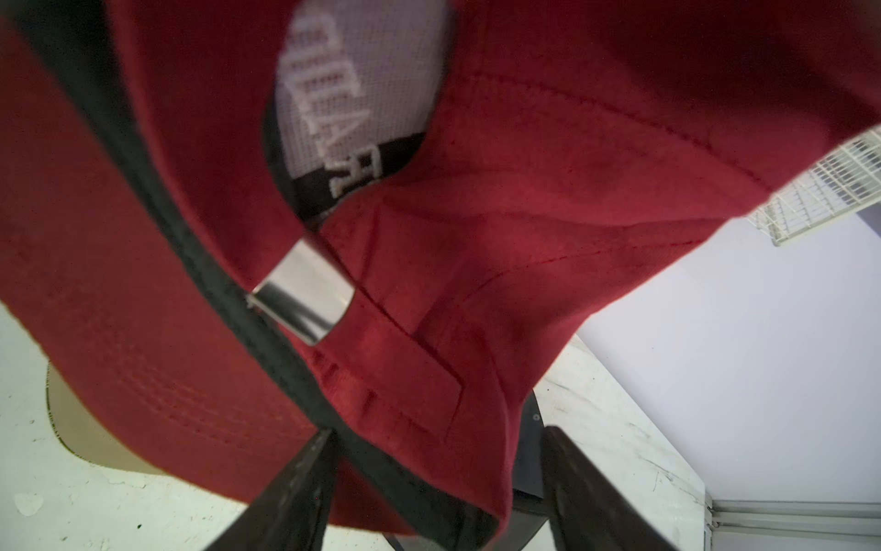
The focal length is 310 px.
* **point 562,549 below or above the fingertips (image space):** below
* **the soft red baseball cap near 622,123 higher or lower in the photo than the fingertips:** higher
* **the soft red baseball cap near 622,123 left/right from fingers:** right by 40 millimetres
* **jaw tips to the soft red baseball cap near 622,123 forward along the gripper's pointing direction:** 10 millimetres
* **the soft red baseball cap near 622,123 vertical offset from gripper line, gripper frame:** up by 84 millimetres
